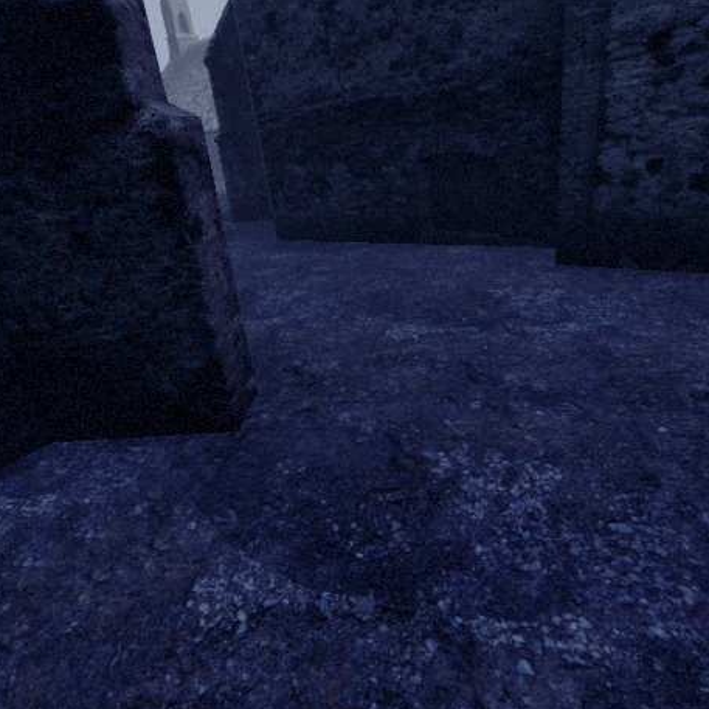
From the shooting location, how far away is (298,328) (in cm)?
580

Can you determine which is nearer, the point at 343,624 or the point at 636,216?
the point at 343,624

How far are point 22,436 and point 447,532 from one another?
3408 mm

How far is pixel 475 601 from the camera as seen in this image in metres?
2.36

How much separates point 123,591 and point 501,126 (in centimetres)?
722

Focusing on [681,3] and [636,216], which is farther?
[636,216]

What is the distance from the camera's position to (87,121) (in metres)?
2.99

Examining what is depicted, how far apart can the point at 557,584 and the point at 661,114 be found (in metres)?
5.29

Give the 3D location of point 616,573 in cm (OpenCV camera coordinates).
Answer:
(123, 103, 241)

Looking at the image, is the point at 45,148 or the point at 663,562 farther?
the point at 45,148

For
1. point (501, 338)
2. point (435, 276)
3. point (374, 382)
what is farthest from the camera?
point (435, 276)

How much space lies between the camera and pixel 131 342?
3644 millimetres

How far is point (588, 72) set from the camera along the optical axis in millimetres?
5622

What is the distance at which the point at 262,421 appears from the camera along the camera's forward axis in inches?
158

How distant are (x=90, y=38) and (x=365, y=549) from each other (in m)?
3.29

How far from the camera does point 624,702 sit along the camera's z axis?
192cm

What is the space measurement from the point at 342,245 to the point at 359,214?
66cm

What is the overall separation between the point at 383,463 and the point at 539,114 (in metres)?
5.78

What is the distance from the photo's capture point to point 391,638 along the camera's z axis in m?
2.24

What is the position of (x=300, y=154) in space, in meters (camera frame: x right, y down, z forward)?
(-1.06, -3.86, 9.41)

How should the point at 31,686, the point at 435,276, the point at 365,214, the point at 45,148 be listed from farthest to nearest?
the point at 365,214, the point at 435,276, the point at 45,148, the point at 31,686

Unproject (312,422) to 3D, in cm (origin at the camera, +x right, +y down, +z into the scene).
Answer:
(-34, 53, 391)

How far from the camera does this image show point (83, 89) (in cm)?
291
